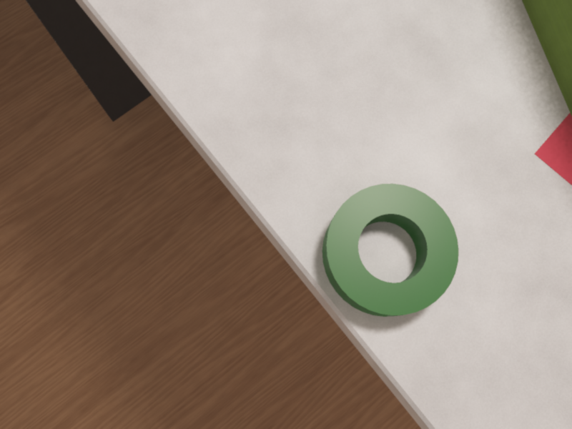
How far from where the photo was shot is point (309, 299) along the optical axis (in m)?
1.056

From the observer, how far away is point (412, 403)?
0.258 metres

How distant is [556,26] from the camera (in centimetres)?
28.3

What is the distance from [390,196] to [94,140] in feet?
3.153

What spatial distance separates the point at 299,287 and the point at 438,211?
81.6 cm

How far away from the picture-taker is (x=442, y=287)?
0.822 feet

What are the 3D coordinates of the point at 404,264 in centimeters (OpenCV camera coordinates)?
(5.8, 2.4, 27.1)

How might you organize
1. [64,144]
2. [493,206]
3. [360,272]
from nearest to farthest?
[360,272] < [493,206] < [64,144]

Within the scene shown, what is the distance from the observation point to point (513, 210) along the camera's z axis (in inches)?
11.00

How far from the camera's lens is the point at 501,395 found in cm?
26.0

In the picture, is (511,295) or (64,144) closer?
(511,295)

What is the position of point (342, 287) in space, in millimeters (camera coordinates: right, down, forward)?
(25, 33, 249)

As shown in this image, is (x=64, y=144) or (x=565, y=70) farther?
(x=64, y=144)

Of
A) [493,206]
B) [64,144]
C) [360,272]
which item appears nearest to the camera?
[360,272]

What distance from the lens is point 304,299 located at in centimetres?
105.6

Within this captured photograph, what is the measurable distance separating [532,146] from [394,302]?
116mm

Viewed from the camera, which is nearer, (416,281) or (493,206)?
(416,281)

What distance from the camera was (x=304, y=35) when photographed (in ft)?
0.969

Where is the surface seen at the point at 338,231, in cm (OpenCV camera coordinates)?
(2.4, 0.8, 25.4)

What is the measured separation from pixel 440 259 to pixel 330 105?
0.319 ft

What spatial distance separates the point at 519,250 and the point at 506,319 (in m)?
0.035

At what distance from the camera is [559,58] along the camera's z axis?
0.288 metres
